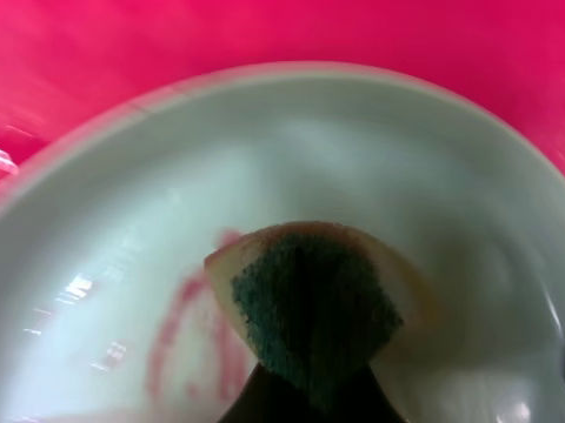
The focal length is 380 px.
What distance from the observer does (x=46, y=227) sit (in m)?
0.091

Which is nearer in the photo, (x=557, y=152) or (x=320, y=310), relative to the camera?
(x=320, y=310)

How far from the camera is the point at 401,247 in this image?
0.109m

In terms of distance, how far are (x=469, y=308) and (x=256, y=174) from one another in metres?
0.076

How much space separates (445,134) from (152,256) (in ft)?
0.293

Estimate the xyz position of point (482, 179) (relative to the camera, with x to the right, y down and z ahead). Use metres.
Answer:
(0.062, -0.010, 0.114)

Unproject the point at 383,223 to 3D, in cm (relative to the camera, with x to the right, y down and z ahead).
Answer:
(2.9, 0.4, 10.8)

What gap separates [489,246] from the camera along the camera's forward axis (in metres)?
0.113

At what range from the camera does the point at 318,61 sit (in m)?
0.105

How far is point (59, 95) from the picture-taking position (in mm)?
93

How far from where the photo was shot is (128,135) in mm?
95

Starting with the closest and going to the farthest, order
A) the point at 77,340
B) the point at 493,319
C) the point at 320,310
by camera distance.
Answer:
the point at 320,310
the point at 77,340
the point at 493,319

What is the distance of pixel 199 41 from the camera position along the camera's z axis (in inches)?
3.91

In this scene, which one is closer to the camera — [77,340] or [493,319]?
[77,340]

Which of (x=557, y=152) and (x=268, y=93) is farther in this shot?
(x=557, y=152)

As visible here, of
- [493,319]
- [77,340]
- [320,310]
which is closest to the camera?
[320,310]

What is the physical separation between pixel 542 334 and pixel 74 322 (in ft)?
0.440

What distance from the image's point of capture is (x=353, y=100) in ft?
0.348

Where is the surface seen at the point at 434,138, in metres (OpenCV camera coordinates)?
(0.046, -0.022, 0.111)

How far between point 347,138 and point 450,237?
0.142ft

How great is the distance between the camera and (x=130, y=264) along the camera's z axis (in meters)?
0.094

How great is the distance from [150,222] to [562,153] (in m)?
0.133
